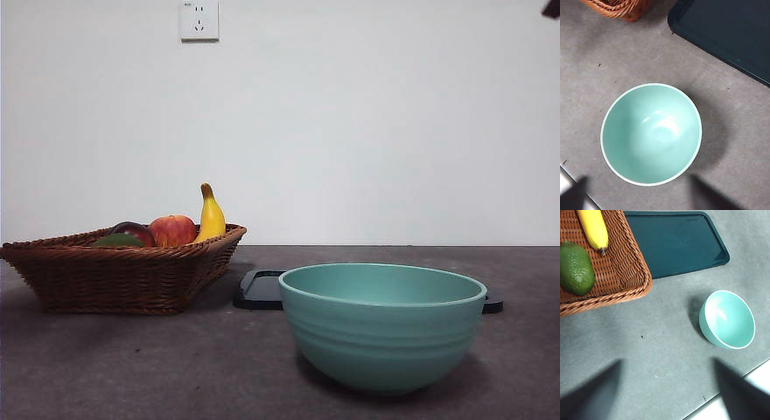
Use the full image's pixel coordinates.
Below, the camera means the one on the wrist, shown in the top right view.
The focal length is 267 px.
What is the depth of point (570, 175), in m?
0.384
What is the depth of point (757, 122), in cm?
32.0
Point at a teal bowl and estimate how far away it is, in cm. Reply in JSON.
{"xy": [650, 134], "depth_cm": 35.6}
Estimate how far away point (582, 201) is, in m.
0.107
